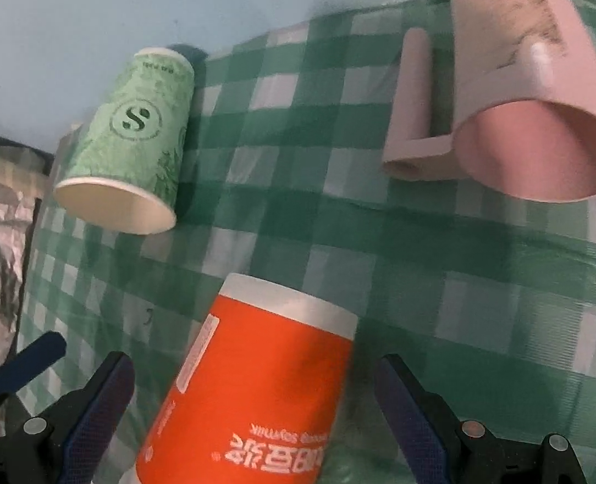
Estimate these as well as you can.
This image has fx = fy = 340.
Question: Measure the orange paper cup located at 250,423 to the green checked tablecloth located at 514,308, straight line. In millimetres, please. Number only.
Answer: 117

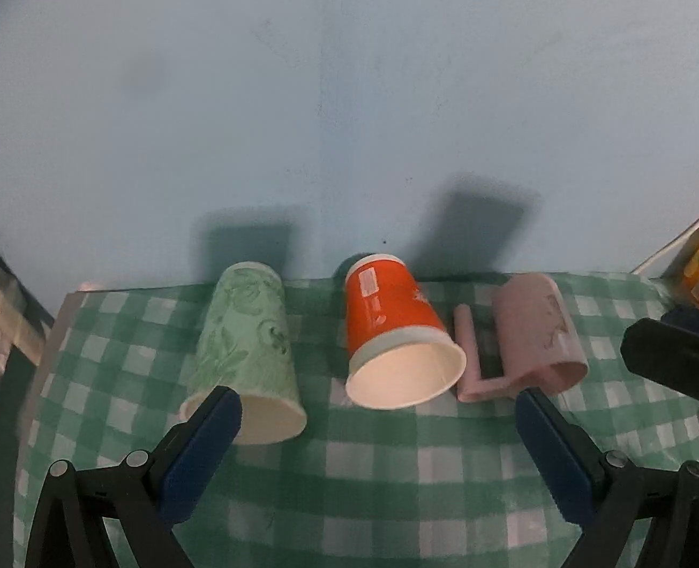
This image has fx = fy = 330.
Question: Measure the green paper cup located at 250,349 to the orange paper cup located at 395,328, straight line. In millimetres, please. Number only.
Answer: 94

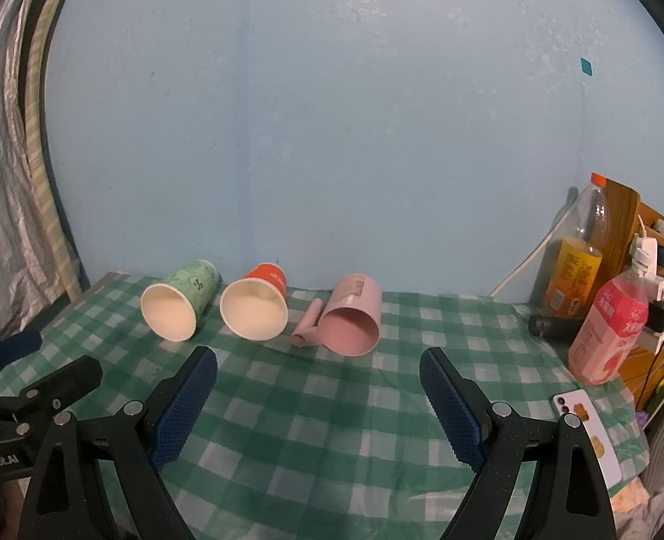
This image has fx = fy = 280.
Question: Measure the surface at 159,194 to the red paper cup located at 258,304, straight line. In millimetres, please. Number only.
Answer: 275

